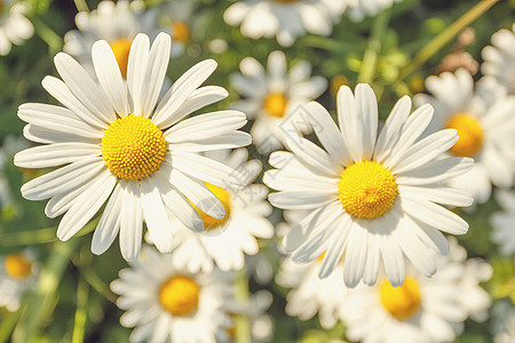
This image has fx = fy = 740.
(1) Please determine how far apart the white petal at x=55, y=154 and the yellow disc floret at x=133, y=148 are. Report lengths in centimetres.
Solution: About 1.7 centimetres.
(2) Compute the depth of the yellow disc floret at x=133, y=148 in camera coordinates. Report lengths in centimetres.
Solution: About 15.7 centimetres.
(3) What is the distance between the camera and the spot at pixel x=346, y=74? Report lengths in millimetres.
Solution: About 235 millimetres.
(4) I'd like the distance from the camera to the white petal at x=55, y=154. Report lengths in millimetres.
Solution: About 158 millimetres.
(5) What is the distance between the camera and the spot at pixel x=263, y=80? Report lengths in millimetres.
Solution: About 236 millimetres.
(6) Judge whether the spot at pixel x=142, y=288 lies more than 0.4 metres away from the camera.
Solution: No.
